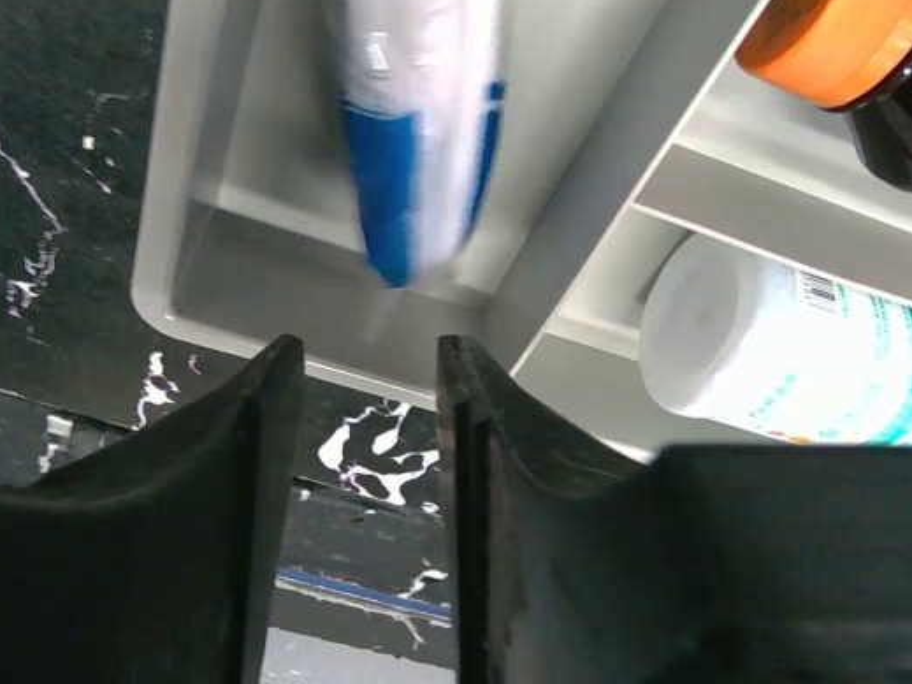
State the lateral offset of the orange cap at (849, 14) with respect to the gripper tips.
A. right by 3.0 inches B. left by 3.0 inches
A
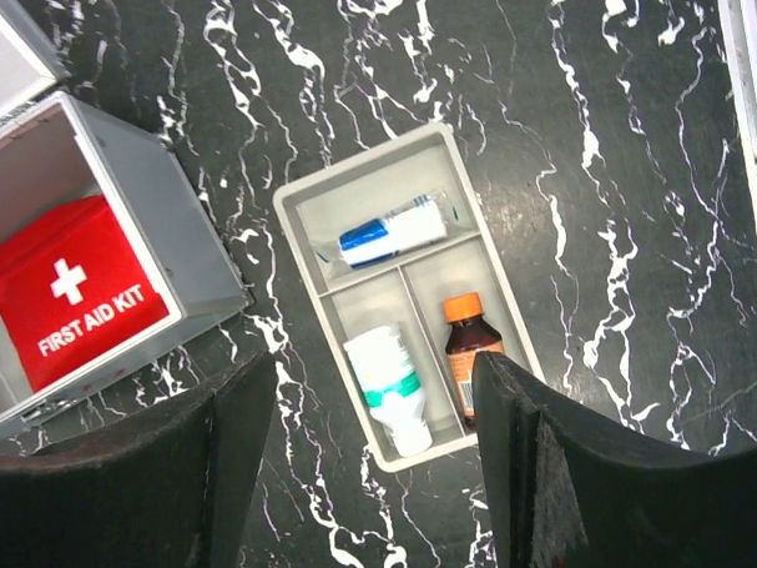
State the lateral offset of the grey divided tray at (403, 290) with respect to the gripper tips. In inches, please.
right by 0.6 inches
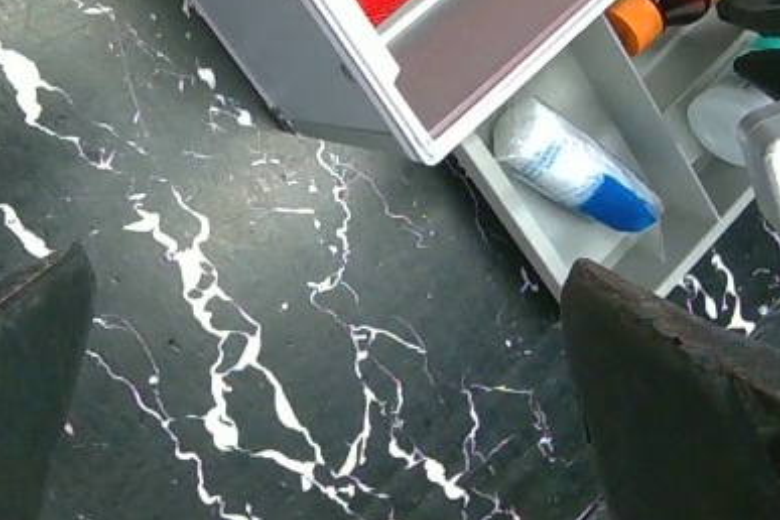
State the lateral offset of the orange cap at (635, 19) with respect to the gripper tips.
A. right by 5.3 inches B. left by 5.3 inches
A
